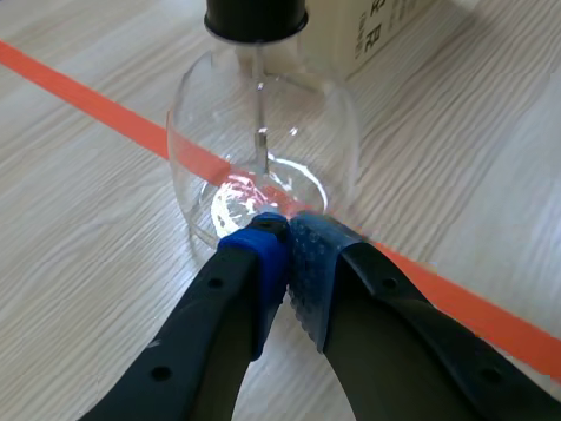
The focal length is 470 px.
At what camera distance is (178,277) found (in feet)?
0.788

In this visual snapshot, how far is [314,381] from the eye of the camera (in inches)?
8.14

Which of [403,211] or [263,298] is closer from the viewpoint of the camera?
[263,298]

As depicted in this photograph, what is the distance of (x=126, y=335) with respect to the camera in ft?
0.725

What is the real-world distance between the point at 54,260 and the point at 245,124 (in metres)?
0.139

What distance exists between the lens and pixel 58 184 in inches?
11.14

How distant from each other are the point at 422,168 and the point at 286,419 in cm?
16.7

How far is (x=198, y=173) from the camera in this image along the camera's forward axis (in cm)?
20.5

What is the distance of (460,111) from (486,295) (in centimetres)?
13.8

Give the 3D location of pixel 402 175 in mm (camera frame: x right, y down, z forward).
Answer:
(73, -21, 282)

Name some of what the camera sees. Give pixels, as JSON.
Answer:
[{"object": "glass flask", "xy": [226, 129]}]

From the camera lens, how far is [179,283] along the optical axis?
9.38 inches

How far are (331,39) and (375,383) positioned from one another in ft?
0.836

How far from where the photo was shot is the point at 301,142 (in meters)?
0.198

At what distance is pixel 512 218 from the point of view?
0.854ft

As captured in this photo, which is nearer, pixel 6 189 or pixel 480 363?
pixel 480 363

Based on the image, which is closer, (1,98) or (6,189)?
(6,189)

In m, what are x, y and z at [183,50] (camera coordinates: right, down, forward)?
(-0.078, -0.129, 0.370)
